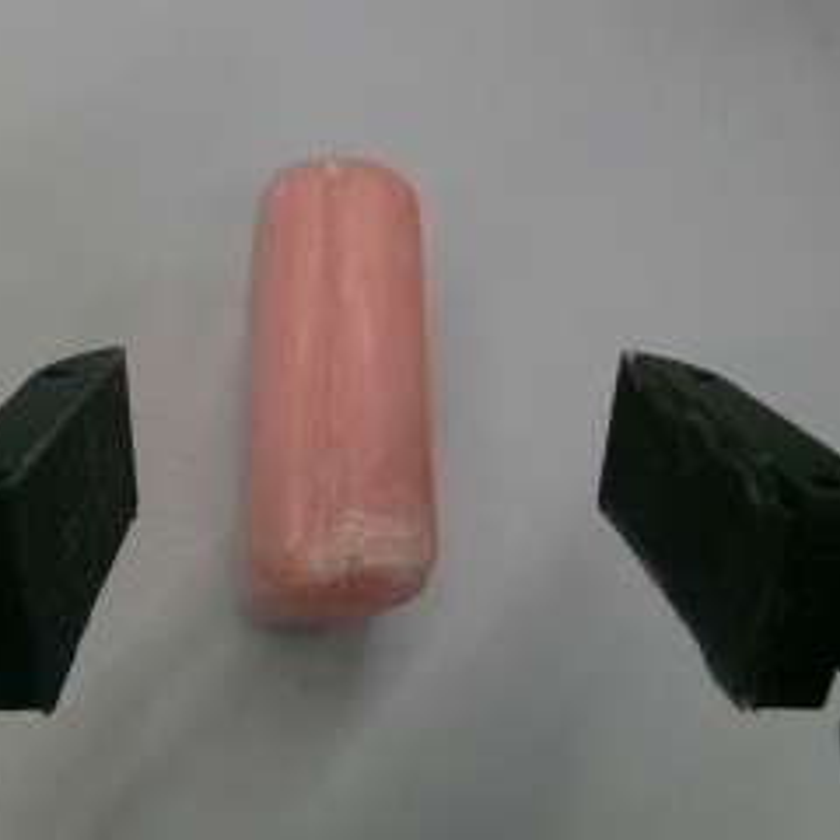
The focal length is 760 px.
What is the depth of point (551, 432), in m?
0.180
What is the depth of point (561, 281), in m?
0.193
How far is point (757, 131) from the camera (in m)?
0.217
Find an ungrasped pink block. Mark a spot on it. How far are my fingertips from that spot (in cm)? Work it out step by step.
Where the fingertips would meet: pixel (355, 387), depth ~ 10.8 cm
Ungrasped pink block: pixel (334, 383), depth ~ 11.9 cm
Forward = object depth - fingertip depth = 11.9 - 10.8 = 1.1 cm
Right of the fingertips ~ -0.3 cm
Down from the fingertips ~ -0.1 cm
Straight-line distance = sqrt(forward**2 + right**2 + down**2) = sqrt(1.1**2 + (-0.3)**2 + (-0.1)**2) = 1.1 cm
